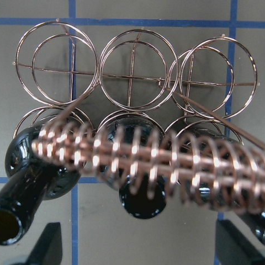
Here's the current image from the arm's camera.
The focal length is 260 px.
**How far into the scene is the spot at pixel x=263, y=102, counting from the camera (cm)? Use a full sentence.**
In camera coordinates, the spot at pixel x=263, y=102 has a depth of 40.6 centimeters.

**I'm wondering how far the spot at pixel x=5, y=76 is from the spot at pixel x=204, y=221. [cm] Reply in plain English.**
Straight-line distance, the spot at pixel x=204, y=221 to the spot at pixel x=5, y=76: 38.5 centimeters.

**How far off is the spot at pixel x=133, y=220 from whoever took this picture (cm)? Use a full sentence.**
Along the camera's viewing axis, the spot at pixel x=133, y=220 is 41.8 centimeters out.

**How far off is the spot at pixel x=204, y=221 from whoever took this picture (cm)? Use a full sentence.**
From the lens, the spot at pixel x=204, y=221 is about 42.8 centimeters away.

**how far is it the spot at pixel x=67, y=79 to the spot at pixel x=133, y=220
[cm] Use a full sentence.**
As the crow flies, the spot at pixel x=67, y=79 to the spot at pixel x=133, y=220 is 24.7 centimeters.

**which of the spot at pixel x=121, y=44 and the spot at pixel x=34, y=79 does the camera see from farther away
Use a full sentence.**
In this photo, of the spot at pixel x=121, y=44 and the spot at pixel x=34, y=79, the more distant one is the spot at pixel x=121, y=44.

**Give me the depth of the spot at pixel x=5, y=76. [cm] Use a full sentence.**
Seen from the camera, the spot at pixel x=5, y=76 lies at a depth of 37.1 centimeters.

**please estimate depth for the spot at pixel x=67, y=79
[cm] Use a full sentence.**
The z-distance from the camera to the spot at pixel x=67, y=79 is 37.8 centimeters.

